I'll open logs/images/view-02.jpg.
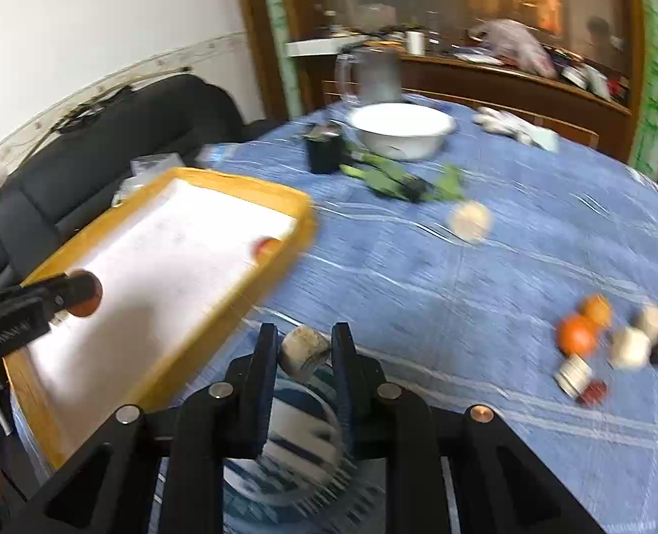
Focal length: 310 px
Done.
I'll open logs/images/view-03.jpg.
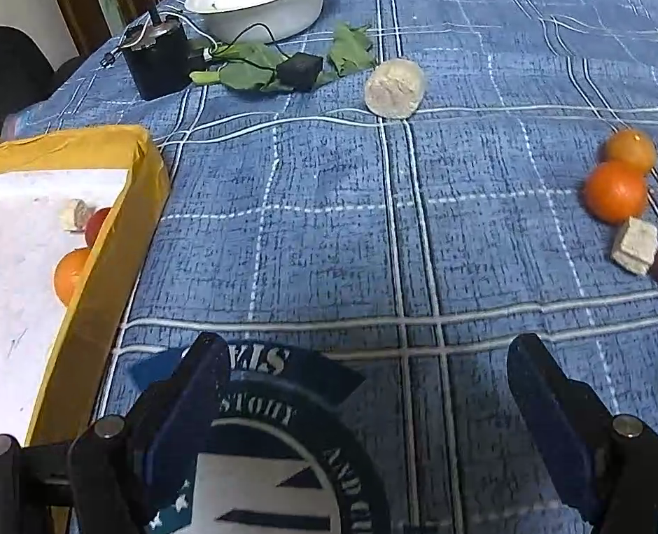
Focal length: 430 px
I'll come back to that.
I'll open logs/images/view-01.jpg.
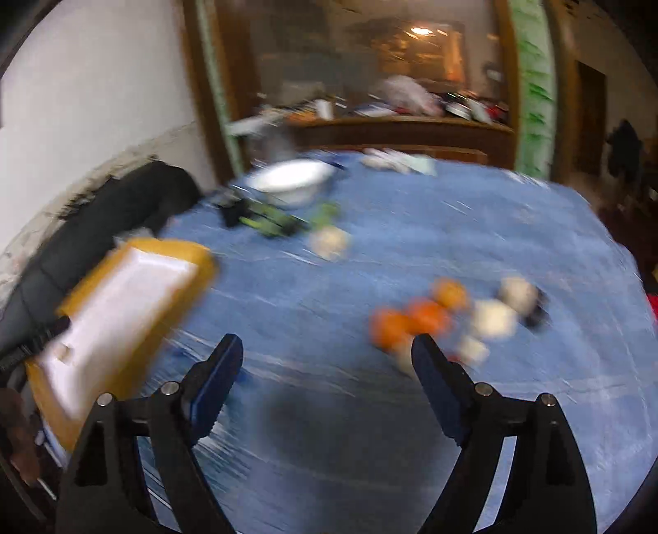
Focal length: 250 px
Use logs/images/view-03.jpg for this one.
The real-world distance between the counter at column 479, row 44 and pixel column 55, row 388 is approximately 14.7 in.
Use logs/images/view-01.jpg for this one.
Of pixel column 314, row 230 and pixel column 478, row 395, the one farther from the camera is pixel column 314, row 230.
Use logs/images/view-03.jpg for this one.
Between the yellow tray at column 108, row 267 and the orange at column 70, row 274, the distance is 0.9 in.
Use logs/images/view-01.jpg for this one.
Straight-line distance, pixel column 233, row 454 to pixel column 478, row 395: 7.0 in.
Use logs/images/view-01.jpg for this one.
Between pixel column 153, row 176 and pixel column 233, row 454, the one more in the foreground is pixel column 233, row 454.
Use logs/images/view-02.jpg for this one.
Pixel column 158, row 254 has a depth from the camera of 11.8 in.
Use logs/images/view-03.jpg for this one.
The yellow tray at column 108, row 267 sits 7.4 in from the camera.
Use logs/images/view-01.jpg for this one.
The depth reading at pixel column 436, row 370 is 3.2 in.
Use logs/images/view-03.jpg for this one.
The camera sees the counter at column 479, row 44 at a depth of 12.2 in.
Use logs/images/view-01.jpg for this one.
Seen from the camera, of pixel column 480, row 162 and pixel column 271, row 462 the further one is pixel column 480, row 162.
